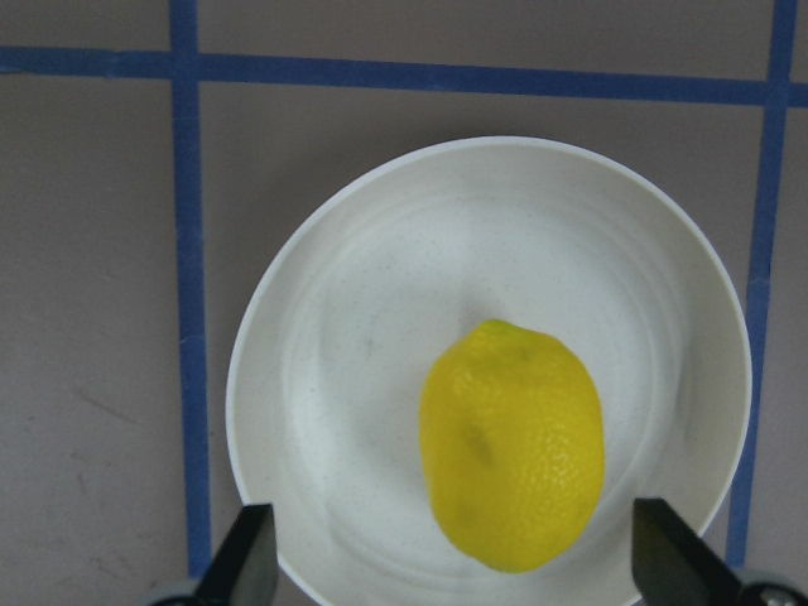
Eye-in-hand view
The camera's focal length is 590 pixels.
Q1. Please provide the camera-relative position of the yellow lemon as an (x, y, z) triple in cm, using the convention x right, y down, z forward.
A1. [3.2, 4.2, 17.8]

